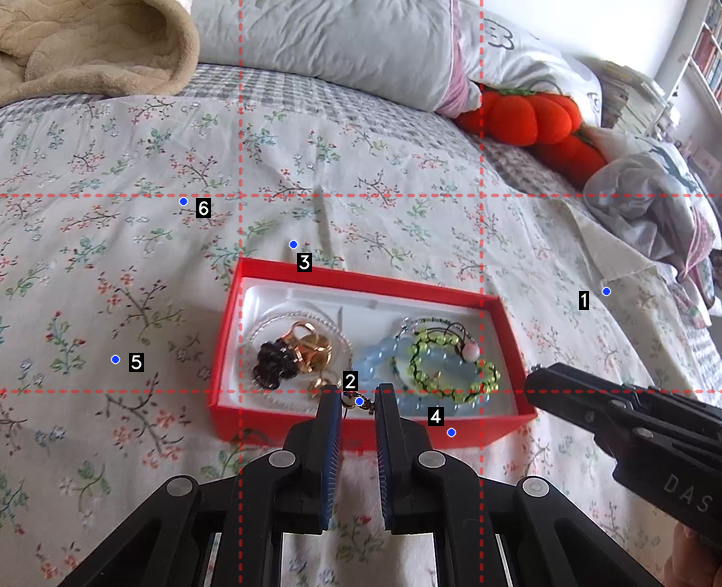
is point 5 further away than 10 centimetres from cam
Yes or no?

Yes

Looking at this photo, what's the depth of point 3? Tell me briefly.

Close to 28.1 centimetres.

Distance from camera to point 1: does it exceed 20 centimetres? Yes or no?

Yes

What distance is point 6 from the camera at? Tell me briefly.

29.6 centimetres.

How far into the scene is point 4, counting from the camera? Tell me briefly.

Maybe 17.2 centimetres.

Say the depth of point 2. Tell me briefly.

Looks like 16.7 centimetres.

